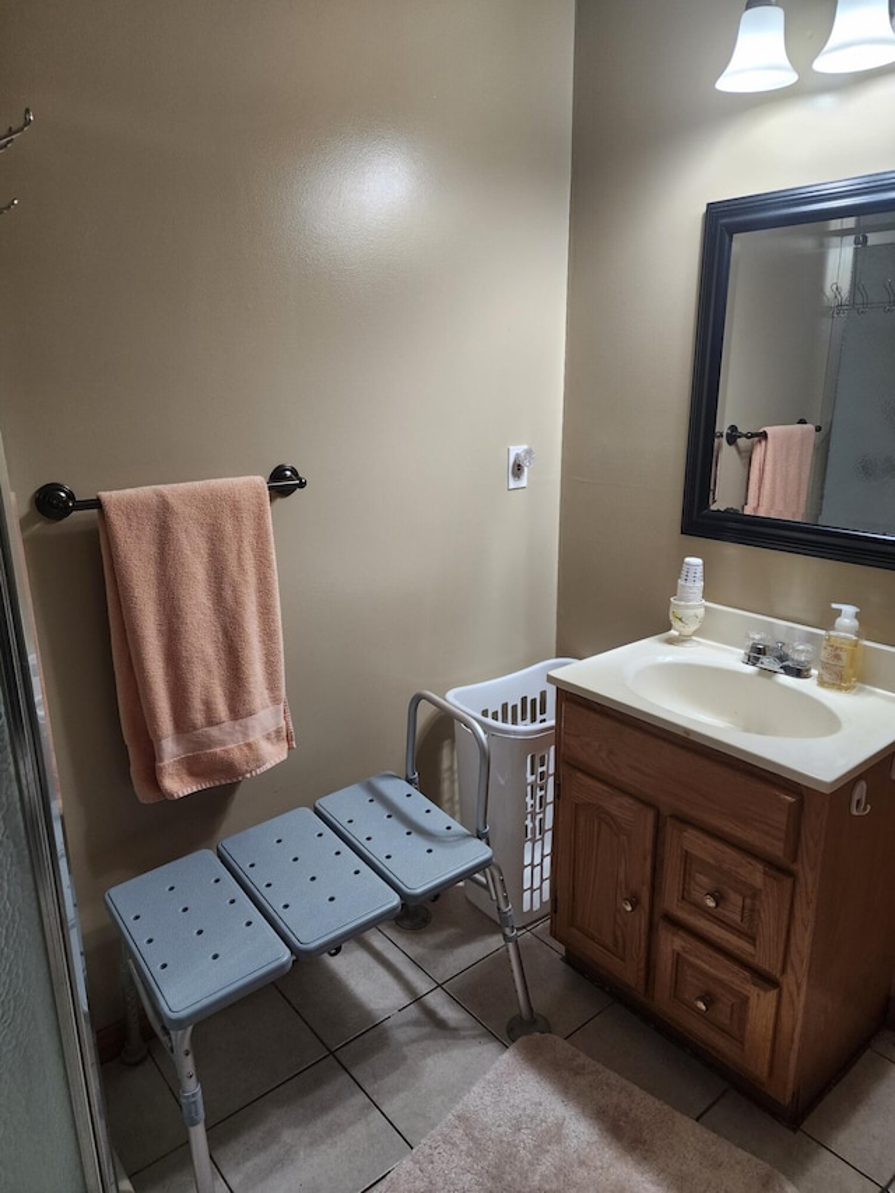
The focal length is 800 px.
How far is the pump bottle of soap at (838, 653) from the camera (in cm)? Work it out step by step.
Edges: (847, 604), (836, 691)
Actual size ~ 16.9 cm
Apparent size = sqrt((847 - 836)**2 + (691 - 604)**2) = 88 px
Depth = focal length * actual size / apparent size = 800 * 16.9 / 88 = 153.6 cm
